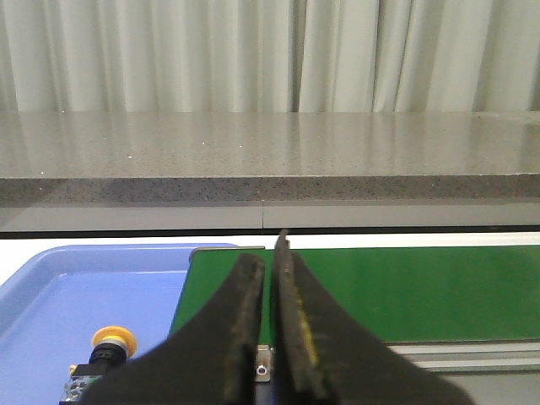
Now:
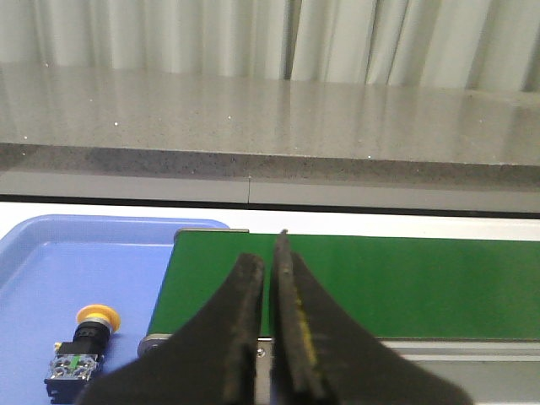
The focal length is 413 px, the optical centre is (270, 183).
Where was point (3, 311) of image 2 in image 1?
[18, 341]
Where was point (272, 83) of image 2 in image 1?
[281, 115]
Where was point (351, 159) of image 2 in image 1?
[364, 176]
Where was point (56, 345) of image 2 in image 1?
[72, 368]
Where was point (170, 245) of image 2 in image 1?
[186, 268]
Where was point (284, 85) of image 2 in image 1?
[292, 117]
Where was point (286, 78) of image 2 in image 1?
[294, 111]
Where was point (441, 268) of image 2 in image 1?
[468, 274]
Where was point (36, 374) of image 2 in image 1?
[50, 397]
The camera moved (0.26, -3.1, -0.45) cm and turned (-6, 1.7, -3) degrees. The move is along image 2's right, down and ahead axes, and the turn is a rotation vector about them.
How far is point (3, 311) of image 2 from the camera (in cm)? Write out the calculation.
Same point in image 1: (18, 341)
Lens distortion: small
With the camera's turn undone = (18, 341) rotated by (6, -1.7, 3) degrees = (3, 282)
Parallax in y = 282 - 311 = -29 px
Pixels from centre = 282 - 183 = 99 px
Depth = (focal length × move down - pixels from centre × move ahead) / parallax = (413 × (-3.1) - 99 × (-0.45)) / (-29) = (-1280.3 - (-44.55)) / (-29) = -1235.75 / (-29) = 42.6 cm
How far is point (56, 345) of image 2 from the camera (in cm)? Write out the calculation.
Same point in image 1: (72, 368)
Lens distortion: small
With the camera's turn undone = (72, 368) rotated by (6, -1.7, 3) degrees = (57, 310)
Parallax in y = 310 - 345 = -35 px
Pixels from centre = 310 - 183 = 127 px
Depth = (focal length × move down - pixels from centre × move ahead) / parallax = (413 × (-3.1) - 127 × (-0.45)) / (-35) = (-1280.3 - (-57.15)) / (-35) = -1223.15 / (-35) = 34.9 cm
